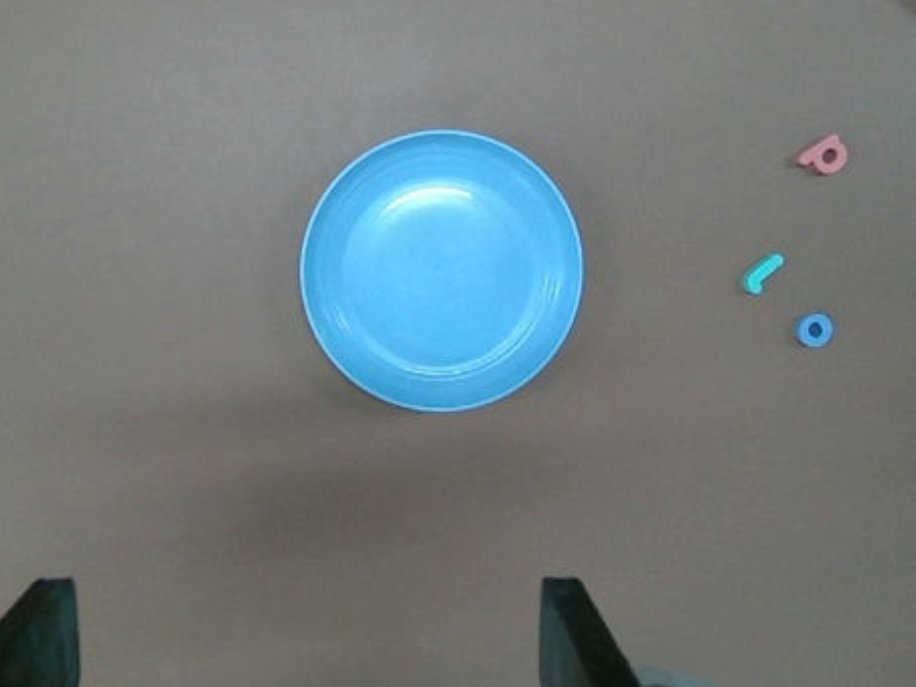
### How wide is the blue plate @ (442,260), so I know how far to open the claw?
Around 0.197 metres across.

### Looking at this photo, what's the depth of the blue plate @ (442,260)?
0.566 metres or so.

